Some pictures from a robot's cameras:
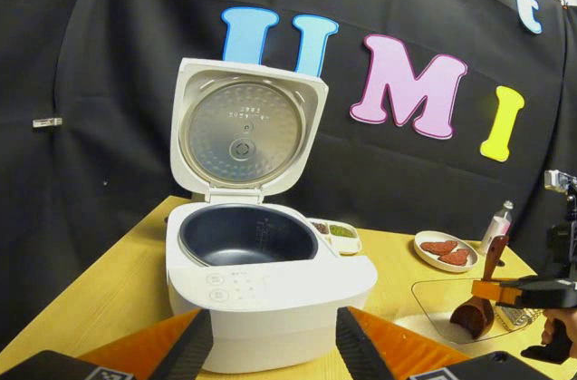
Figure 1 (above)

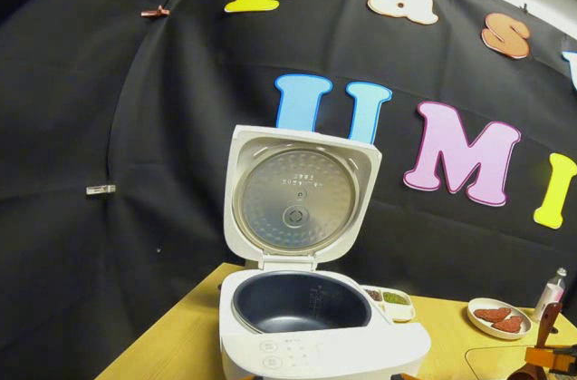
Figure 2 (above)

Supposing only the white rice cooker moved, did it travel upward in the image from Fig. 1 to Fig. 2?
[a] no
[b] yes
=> a
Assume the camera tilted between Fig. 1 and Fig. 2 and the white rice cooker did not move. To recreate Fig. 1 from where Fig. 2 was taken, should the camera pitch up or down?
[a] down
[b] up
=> a
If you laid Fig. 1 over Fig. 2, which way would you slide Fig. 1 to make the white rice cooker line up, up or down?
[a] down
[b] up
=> a
